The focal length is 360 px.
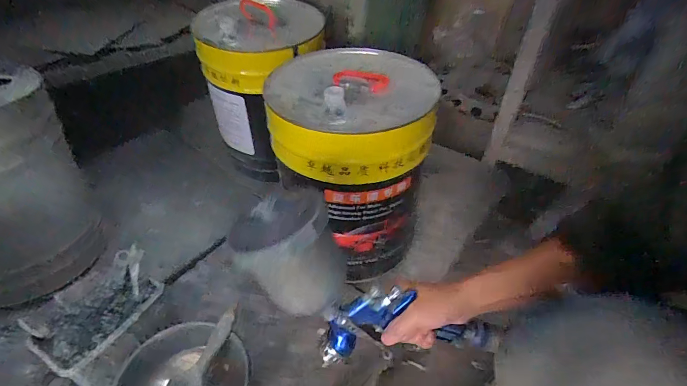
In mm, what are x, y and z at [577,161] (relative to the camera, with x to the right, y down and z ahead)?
(462, -63, 709)

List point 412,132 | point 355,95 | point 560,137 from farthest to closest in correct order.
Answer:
point 560,137 > point 355,95 > point 412,132

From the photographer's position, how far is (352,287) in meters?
0.683

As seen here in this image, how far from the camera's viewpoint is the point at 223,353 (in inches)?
20.82

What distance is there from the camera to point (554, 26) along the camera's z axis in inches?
23.12

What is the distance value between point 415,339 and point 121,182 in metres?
0.732

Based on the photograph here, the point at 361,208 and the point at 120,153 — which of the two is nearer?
the point at 361,208

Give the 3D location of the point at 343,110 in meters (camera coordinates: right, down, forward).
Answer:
(0.000, -0.111, 0.483)

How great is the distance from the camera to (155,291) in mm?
544

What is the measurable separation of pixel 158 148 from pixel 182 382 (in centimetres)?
55.1

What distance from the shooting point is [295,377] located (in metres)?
0.557

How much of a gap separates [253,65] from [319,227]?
1.463 ft

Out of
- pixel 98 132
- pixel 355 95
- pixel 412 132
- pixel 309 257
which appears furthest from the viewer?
pixel 98 132

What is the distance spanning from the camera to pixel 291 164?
52.0 cm

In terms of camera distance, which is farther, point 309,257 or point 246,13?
point 246,13

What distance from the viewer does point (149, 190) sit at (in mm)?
831

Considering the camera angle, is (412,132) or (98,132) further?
(98,132)

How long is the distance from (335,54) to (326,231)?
40.4 cm

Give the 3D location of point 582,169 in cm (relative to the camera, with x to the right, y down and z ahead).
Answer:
(47.6, -4.8, 71.6)

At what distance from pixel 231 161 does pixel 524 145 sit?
0.634 meters

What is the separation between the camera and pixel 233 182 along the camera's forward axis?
2.840 ft

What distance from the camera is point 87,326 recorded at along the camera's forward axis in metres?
0.502

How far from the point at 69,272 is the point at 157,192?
0.239 m
